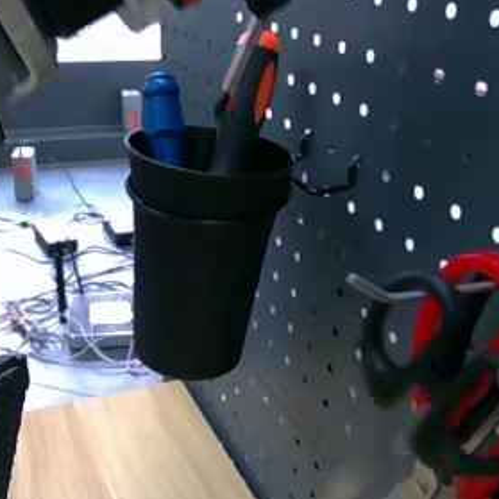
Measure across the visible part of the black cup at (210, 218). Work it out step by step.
Physical size: about 12.3 cm
Endpoints: (207, 128), (216, 375)
Apparent size = sqrt((216 - 207)^2 + (375 - 128)^2) = 247 px
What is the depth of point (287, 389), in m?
0.442
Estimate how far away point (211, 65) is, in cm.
49.6
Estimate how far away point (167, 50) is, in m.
0.579
